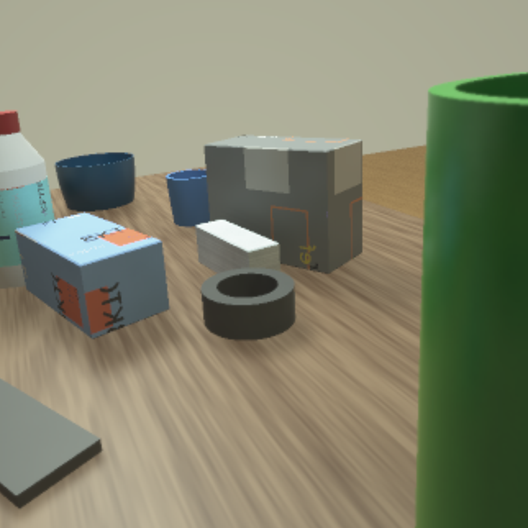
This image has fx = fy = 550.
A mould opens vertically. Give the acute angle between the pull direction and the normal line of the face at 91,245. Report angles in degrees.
0

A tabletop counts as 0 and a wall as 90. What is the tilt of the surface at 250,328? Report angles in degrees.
90

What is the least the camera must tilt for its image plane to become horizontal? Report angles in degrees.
69

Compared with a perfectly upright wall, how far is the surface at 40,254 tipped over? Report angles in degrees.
1

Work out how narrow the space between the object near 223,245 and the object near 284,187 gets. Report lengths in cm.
0.6

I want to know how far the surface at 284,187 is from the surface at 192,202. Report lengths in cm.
12.6

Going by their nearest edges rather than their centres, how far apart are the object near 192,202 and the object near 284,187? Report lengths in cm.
4.5

